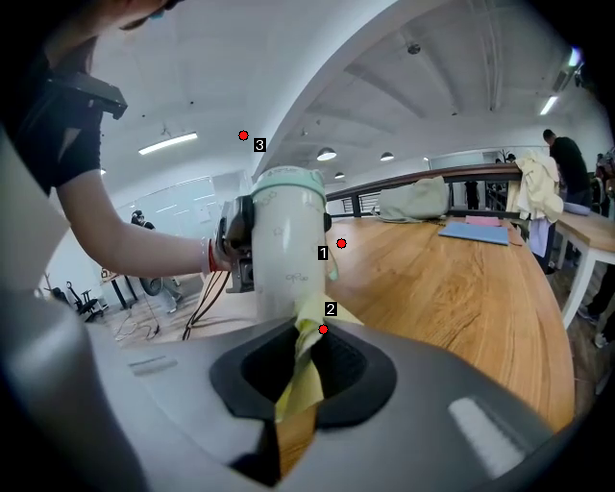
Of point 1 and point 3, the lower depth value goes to point 1.
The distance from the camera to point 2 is 2.9 inches.
